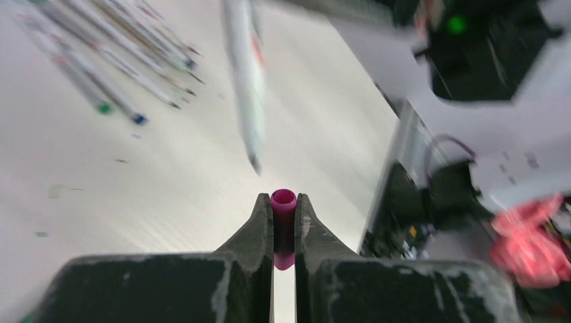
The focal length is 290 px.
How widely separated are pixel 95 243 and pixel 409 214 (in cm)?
40.8

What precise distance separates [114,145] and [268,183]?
6.31 inches

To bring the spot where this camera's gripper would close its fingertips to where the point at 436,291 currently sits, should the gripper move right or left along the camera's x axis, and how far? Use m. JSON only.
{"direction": "right", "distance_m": 0.018}

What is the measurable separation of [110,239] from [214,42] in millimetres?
243

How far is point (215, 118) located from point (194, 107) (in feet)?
0.08

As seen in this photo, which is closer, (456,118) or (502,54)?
(502,54)

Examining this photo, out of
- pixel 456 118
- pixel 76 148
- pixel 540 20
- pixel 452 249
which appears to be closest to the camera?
pixel 540 20

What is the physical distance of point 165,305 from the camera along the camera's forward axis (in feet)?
0.10

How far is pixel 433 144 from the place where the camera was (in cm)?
71.0

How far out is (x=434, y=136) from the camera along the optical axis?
0.72m

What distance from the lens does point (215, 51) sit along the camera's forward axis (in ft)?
1.13

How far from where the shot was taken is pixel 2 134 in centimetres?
19.8

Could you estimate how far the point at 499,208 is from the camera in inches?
14.39

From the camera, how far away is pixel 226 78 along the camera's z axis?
0.34 metres

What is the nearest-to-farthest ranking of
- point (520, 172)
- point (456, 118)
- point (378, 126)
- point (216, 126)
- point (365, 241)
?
point (216, 126)
point (520, 172)
point (365, 241)
point (378, 126)
point (456, 118)

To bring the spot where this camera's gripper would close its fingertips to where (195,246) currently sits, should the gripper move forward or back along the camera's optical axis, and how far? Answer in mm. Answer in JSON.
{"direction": "forward", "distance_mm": 113}

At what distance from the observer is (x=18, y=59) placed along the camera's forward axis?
0.22 m

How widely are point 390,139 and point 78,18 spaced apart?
501 millimetres

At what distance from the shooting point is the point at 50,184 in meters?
0.21

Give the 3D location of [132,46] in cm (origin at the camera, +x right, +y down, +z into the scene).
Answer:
(-15.2, -11.2, 27.7)

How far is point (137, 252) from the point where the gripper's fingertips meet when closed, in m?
0.15

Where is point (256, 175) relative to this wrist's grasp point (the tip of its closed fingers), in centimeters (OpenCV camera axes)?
(-3.6, -0.3, 18.2)

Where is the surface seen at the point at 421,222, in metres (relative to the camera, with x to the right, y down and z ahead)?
(0.203, 0.093, 0.449)

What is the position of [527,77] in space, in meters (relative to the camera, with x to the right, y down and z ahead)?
(0.163, -0.058, 0.198)

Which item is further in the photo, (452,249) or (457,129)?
(457,129)

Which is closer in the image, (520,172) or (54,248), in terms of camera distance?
(54,248)

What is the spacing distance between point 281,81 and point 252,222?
334 millimetres
